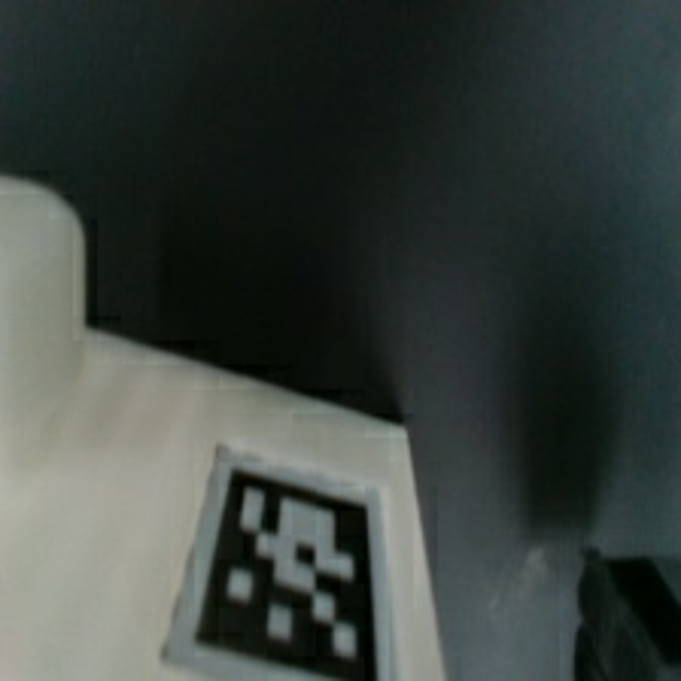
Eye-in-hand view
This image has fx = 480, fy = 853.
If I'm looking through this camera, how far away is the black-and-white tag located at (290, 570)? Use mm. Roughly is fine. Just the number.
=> 60
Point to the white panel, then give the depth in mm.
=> (107, 457), 64mm
